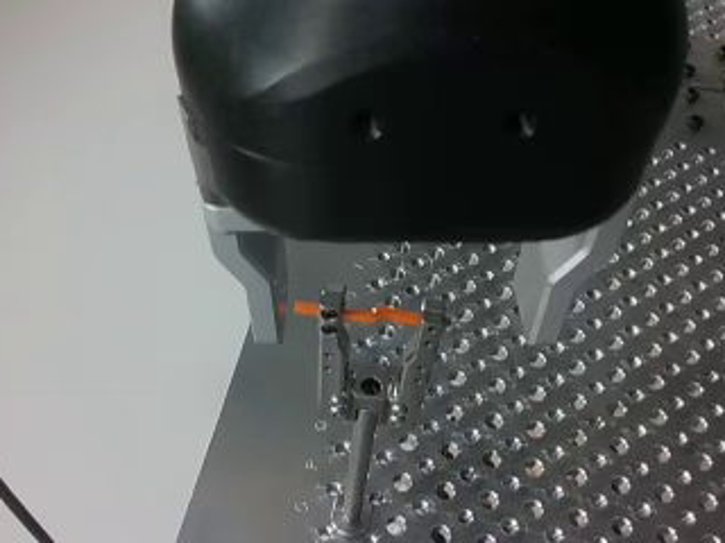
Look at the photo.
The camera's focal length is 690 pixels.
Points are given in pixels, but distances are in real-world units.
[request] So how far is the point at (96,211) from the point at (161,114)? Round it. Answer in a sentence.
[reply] Measured point to point, the point at (96,211) and the point at (161,114) are 4 in apart.
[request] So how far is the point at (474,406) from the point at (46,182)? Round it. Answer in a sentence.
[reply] Measured point to point, the point at (474,406) and the point at (46,182) are 12 in apart.
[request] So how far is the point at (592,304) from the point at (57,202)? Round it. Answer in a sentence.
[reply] Measured point to point, the point at (592,304) and the point at (57,202) are 13 in apart.
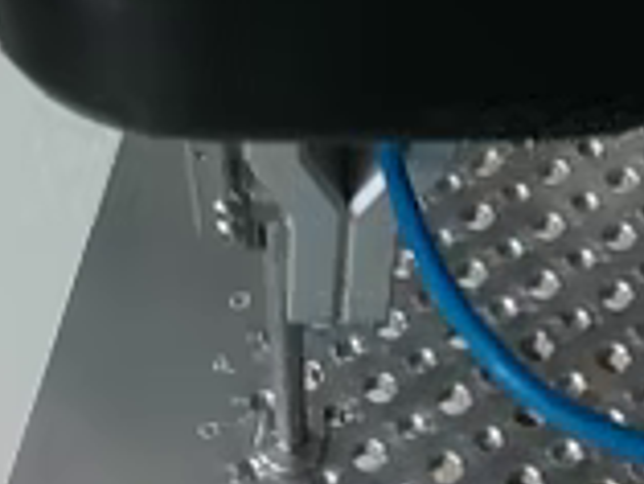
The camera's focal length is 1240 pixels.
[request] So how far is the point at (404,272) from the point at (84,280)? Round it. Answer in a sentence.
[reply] Measured point to point, the point at (404,272) and the point at (84,280) are 4 in apart.
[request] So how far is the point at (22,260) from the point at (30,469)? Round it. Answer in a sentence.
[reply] Measured point to point, the point at (22,260) and the point at (30,469) are 22 in apart.
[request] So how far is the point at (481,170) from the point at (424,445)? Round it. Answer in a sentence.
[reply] Measured point to point, the point at (481,170) and the point at (424,445) are 4 in apart.
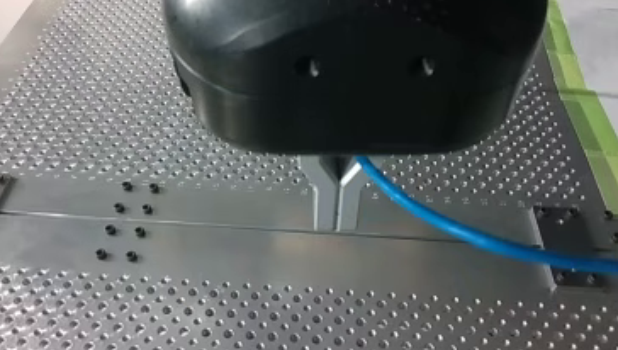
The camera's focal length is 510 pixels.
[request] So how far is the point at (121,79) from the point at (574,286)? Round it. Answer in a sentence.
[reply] Measured point to point, the point at (121,79) and the point at (574,286) are 24 in apart.
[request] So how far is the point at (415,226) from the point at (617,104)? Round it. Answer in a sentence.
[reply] Measured point to point, the point at (415,226) and the point at (617,104) are 14 in apart.
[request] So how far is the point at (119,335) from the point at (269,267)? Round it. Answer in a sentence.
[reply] Measured point to point, the point at (119,335) and the point at (269,267) are 6 in apart.
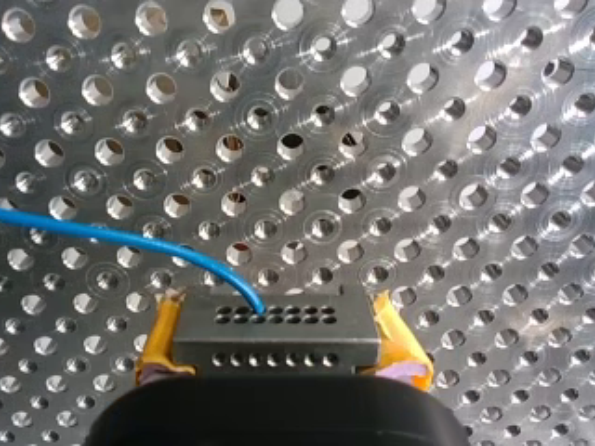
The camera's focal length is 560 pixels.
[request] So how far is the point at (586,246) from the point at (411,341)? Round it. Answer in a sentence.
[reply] Measured point to point, the point at (586,246) and the point at (411,341) are 5 in apart.
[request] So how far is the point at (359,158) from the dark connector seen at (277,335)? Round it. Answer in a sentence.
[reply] Measured point to point, the point at (359,158) and the dark connector seen at (277,335) are 4 in apart.
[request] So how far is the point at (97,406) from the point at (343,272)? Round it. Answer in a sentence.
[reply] Measured point to point, the point at (97,406) and the point at (343,272) are 5 in apart.
